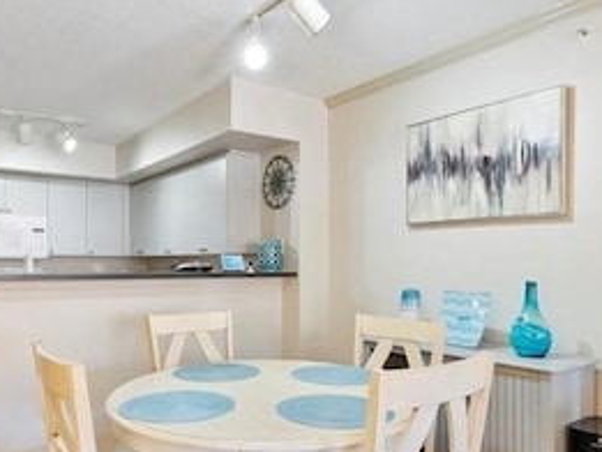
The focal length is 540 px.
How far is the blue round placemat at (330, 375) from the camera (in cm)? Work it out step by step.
Endpoints: (292, 372), (368, 377)
Physical span ≈ 30.9 cm
Apparent span = √((368 - 292)² + (377 - 372)²) = 76 px
Depth = focal length × physical span / apparent span = 540 × 30.9 / 76 = 219.6 cm
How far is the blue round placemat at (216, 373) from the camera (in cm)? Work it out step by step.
Endpoints: (172, 371), (260, 371)
Physical span ≈ 36.2 cm
Apparent span = 260 - 172 = 88 px
Depth = focal length × physical span / apparent span = 540 × 36.2 / 88 = 222.1 cm
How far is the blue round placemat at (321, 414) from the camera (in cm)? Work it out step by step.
Endpoints: (276, 409), (366, 413)
Physical span ≈ 27.1 cm
Apparent span = √((366 - 276)² + (413 - 409)²) = 90 px
Depth = focal length × physical span / apparent span = 540 × 27.1 / 90 = 162.6 cm
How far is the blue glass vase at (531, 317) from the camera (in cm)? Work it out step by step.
Endpoints: (531, 279), (531, 359)
Physical span ≈ 33.9 cm
Apparent span = 359 - 279 = 80 px
Depth = focal length × physical span / apparent span = 540 × 33.9 / 80 = 228.8 cm
